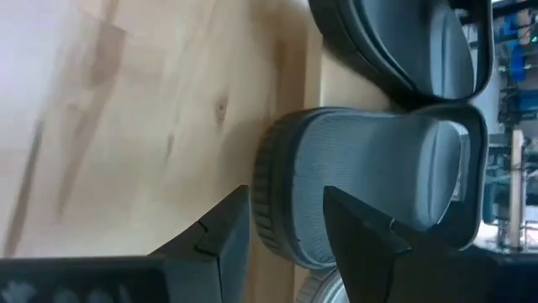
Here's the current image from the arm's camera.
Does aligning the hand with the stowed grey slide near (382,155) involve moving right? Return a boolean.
true
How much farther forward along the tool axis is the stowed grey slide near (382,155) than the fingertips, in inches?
approximately 2.6 in
